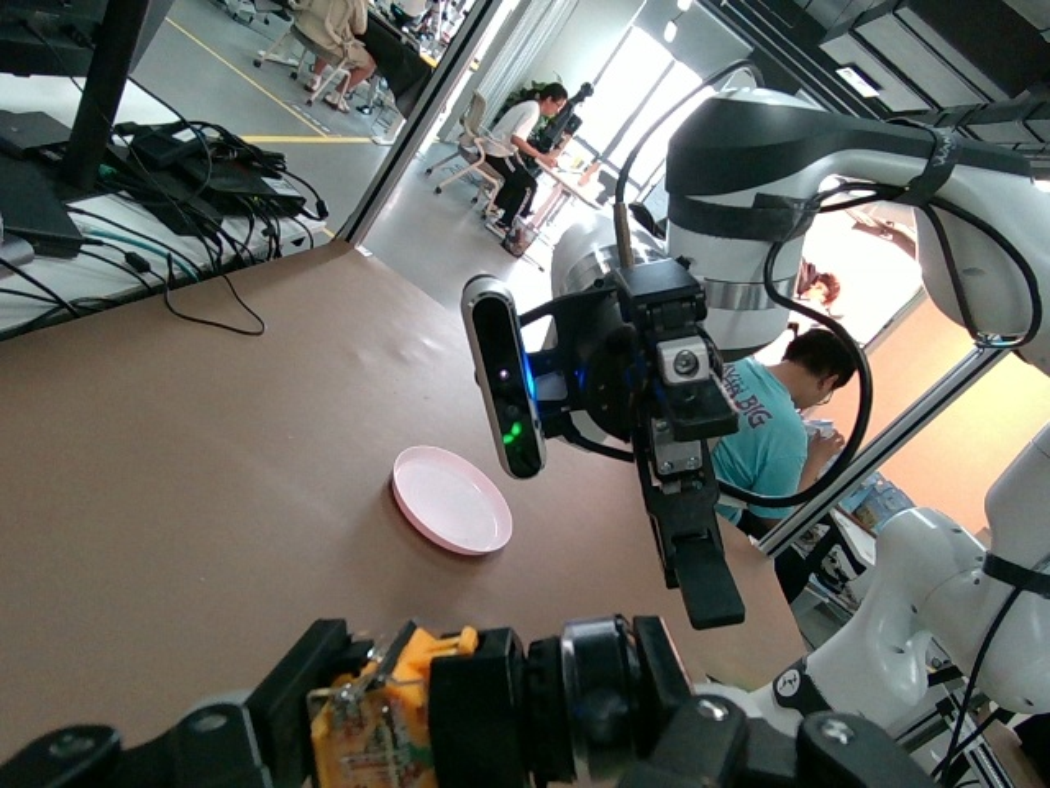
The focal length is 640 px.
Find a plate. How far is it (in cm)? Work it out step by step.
Pixel: (453, 504)
Endpoints: (395, 460), (505, 542)
Span in pixels = √((505 - 395)² + (542 - 460)²) = 137 px
True span ≈ 18.5 cm
Depth = focal length × true span / span in pixels = 640 × 18.5 / 137 = 86.4 cm
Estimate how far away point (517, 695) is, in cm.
12.5
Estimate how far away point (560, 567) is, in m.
0.914
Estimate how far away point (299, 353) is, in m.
0.916
